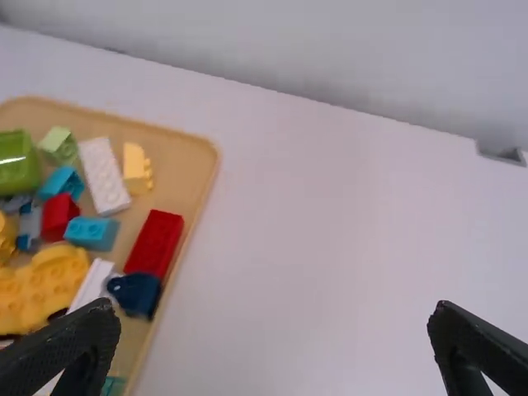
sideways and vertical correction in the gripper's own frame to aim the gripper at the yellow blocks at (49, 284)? You'd move 182 millimetres left and 103 millimetres down.
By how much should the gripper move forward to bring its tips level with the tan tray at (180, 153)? 291 millimetres from the fingertips.
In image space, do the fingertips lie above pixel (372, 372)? Yep.
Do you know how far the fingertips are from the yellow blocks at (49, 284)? 248 millimetres from the fingertips.
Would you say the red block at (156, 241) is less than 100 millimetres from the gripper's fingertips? nope
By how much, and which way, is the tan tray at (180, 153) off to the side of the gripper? Maybe 106 millimetres left.
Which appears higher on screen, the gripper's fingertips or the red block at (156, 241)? The red block at (156, 241) is higher in the picture.
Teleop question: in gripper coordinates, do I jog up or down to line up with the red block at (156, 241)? Move down.
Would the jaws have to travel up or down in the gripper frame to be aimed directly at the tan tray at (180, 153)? You'd move down.
